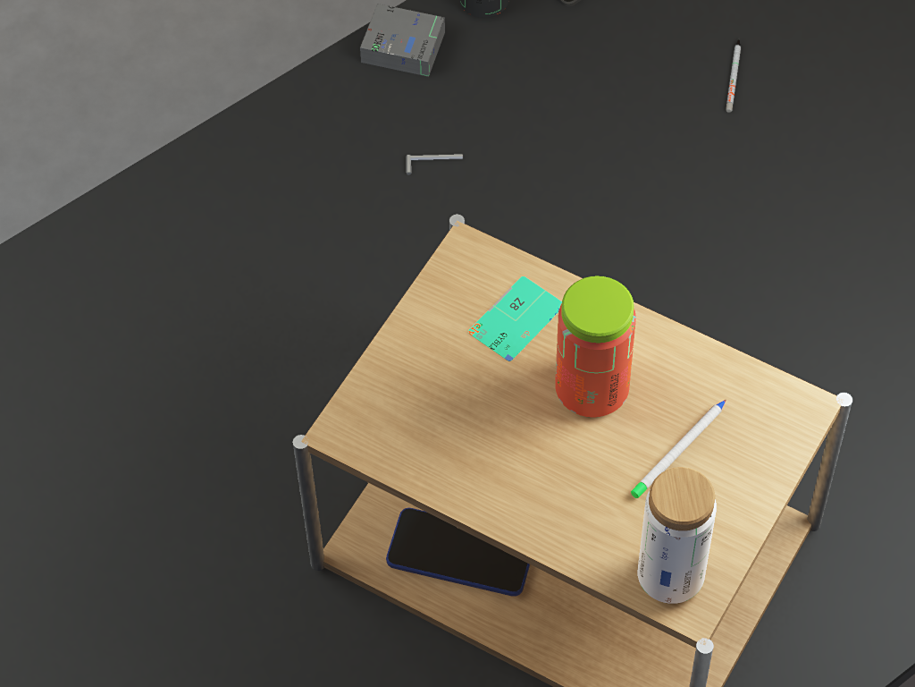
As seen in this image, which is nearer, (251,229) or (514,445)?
(514,445)

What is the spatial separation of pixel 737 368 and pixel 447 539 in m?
0.37

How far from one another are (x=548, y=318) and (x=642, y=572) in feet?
1.00

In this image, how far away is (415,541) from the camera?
234.2 centimetres

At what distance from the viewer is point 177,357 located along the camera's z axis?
249.2 centimetres

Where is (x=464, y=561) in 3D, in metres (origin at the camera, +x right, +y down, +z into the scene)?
(0.007, 0.222, 2.329)

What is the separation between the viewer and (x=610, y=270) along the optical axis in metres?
2.55

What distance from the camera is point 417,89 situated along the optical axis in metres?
2.69

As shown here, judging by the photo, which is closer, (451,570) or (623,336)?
(623,336)

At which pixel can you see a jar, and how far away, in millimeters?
[676,535], 1934 millimeters

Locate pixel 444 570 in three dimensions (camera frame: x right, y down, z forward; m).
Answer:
(-0.013, 0.231, 2.324)

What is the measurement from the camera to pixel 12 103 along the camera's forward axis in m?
3.60

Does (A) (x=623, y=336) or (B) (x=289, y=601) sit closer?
(A) (x=623, y=336)

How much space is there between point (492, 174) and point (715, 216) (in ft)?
0.85

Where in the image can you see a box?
(402, 39)

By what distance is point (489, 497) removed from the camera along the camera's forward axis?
2108 millimetres

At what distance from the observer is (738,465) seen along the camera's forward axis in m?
2.12

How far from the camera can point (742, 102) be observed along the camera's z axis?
267.2 centimetres

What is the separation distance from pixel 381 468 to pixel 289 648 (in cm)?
27.9
